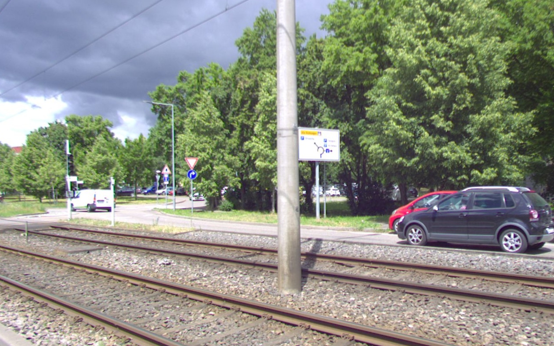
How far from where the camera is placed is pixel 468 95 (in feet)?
49.6

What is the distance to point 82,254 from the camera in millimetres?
12163

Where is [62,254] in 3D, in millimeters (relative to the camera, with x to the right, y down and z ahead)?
(-5695, 2128, 12451)

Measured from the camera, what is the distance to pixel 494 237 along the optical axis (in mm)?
9438

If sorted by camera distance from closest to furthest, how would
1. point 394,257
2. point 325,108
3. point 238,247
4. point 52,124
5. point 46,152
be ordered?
point 394,257 < point 238,247 < point 325,108 < point 46,152 < point 52,124

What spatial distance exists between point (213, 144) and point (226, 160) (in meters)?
1.69

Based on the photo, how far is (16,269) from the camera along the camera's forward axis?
408 inches

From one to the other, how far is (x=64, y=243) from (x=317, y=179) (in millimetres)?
25408

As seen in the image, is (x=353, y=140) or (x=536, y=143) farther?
(x=353, y=140)

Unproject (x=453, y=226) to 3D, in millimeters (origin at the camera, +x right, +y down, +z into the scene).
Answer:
(4279, 1259, 10202)

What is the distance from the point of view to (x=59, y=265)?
10.5 metres

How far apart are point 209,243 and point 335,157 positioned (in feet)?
27.7

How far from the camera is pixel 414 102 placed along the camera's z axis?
54.9ft

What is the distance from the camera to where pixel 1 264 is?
11155mm

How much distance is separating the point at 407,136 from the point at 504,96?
12.3 feet

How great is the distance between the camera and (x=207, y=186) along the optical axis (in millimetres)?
31543

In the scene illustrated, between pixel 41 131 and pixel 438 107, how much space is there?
236 feet

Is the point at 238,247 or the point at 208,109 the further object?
the point at 208,109

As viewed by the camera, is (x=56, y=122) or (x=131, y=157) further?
(x=56, y=122)

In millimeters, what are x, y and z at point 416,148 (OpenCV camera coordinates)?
(5291, -900, 16169)

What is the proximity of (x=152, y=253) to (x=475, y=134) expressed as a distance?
37.8ft

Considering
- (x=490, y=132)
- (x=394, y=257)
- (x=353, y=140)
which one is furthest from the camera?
(x=353, y=140)

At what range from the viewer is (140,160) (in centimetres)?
6500
